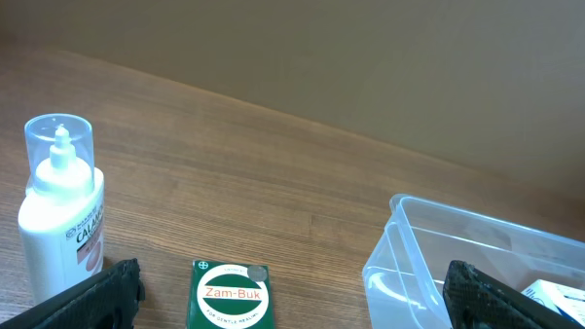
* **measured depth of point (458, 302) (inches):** 3
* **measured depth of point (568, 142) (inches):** 25
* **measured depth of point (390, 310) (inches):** 11
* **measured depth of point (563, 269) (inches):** 13
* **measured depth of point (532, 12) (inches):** 20
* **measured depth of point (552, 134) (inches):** 25
